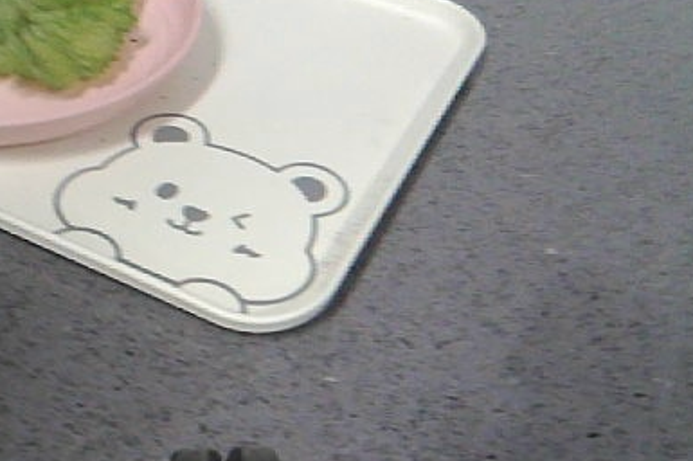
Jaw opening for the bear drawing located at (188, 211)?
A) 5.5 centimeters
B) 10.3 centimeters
B
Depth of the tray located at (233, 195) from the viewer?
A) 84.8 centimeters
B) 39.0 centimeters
B
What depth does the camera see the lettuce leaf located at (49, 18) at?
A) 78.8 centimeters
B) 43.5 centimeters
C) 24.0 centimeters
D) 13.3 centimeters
B
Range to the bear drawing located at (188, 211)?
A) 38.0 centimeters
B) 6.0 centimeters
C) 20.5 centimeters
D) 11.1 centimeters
A
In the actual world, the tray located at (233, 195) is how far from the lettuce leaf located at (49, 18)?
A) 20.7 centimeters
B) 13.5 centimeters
B
